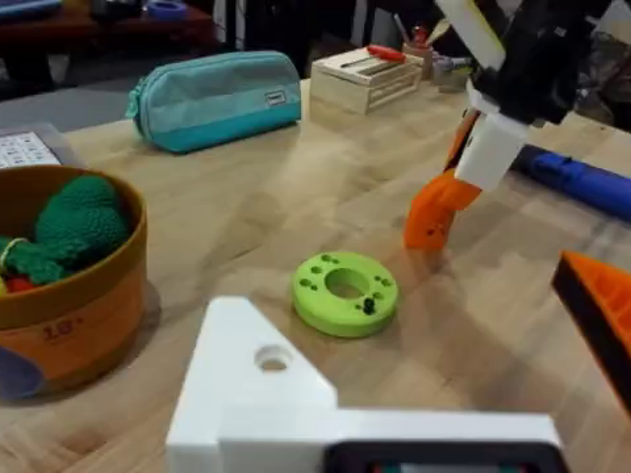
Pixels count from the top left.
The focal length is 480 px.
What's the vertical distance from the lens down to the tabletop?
approximately 284 millimeters
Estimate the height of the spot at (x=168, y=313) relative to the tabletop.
approximately 0 millimeters
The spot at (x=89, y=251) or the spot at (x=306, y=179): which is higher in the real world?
the spot at (x=89, y=251)
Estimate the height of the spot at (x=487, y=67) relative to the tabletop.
approximately 188 millimeters
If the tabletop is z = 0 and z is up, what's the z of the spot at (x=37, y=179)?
approximately 93 millimeters
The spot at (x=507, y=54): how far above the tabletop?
approximately 198 millimeters
